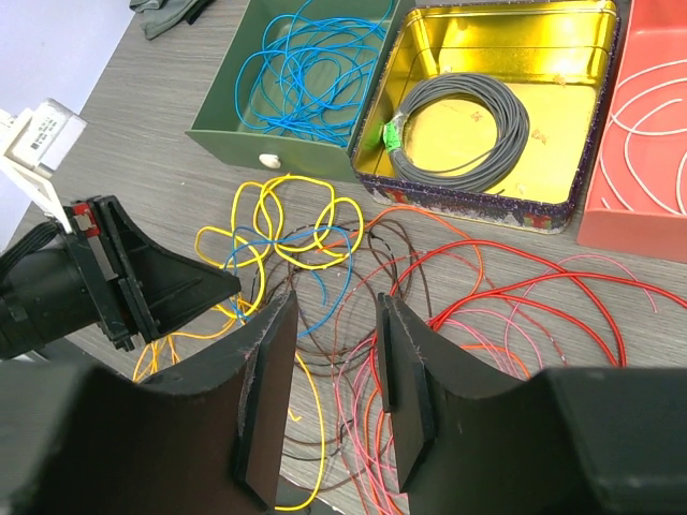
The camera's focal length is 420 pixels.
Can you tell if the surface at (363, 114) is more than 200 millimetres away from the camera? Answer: Yes
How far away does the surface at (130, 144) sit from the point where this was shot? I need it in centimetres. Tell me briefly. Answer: Measured from the camera, the surface at (130, 144) is 54.8 centimetres away.
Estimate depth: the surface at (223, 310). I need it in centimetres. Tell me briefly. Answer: Measured from the camera, the surface at (223, 310) is 39.6 centimetres away.
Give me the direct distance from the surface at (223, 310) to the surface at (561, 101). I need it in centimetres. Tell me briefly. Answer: The estimated distance from the surface at (561, 101) to the surface at (223, 310) is 34.9 centimetres.
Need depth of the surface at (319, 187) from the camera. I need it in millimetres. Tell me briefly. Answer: From the lens, the surface at (319, 187) is about 413 millimetres away.
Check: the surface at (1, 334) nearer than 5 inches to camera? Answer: No
